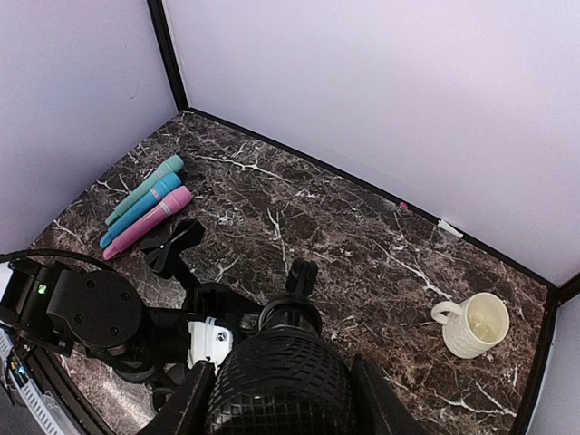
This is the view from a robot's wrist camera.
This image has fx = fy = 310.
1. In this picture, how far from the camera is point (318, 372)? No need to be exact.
About 7 centimeters from the camera.
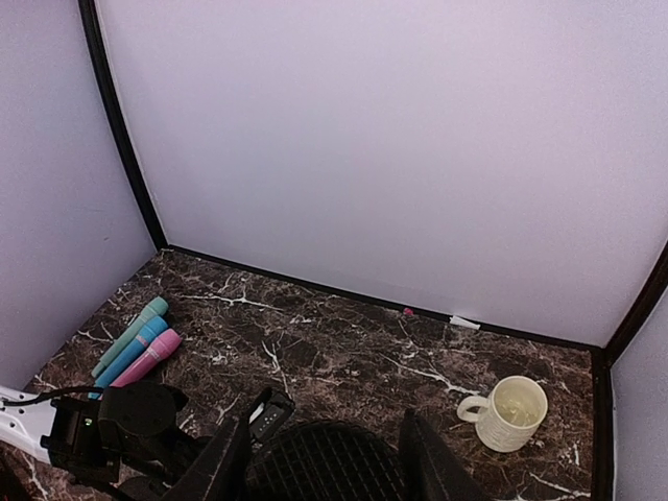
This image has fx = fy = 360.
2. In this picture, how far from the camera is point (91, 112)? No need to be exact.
About 70 centimeters from the camera.
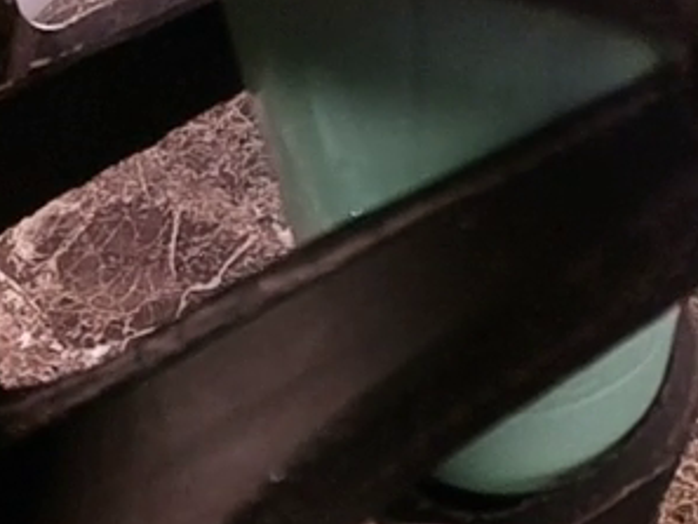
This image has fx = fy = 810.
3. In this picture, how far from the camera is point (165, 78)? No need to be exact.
About 7 centimeters from the camera.
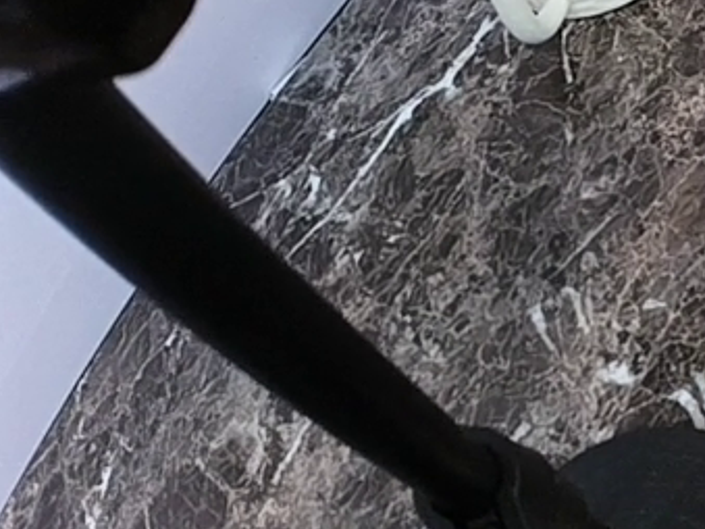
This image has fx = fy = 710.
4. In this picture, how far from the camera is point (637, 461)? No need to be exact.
About 23 centimeters from the camera.
